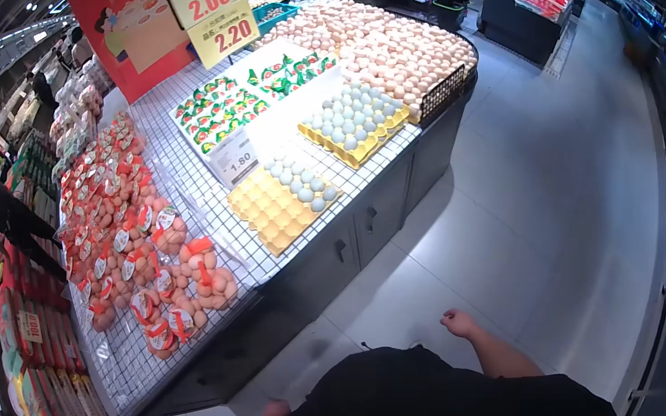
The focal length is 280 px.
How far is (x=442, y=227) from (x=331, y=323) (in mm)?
946

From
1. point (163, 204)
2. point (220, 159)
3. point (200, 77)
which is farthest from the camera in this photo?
point (200, 77)

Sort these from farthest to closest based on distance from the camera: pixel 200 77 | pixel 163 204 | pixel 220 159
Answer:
pixel 200 77 > pixel 163 204 > pixel 220 159

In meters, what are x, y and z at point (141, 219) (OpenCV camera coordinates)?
(-0.717, 0.042, 0.860)

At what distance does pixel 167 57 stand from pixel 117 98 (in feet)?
2.417

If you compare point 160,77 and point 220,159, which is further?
point 160,77

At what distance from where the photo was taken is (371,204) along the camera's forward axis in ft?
3.441

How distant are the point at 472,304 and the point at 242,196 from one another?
1.464 metres

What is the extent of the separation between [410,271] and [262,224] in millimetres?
1105

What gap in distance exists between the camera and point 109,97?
174.9cm

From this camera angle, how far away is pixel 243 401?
1.403 meters

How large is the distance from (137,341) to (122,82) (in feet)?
5.234

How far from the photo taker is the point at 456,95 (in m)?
1.139

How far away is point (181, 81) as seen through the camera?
149.5cm

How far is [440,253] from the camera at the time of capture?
66.24 inches

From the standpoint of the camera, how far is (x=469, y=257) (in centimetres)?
166.3

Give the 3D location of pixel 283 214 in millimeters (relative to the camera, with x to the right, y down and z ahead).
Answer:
(-149, 18, 830)

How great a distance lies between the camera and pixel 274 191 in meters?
0.873

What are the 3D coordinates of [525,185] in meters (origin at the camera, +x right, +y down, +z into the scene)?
(1.496, -0.174, 1.787)

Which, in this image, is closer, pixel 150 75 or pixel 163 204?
pixel 163 204

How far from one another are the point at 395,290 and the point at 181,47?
219.6 cm

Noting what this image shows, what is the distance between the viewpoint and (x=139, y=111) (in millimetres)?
1419
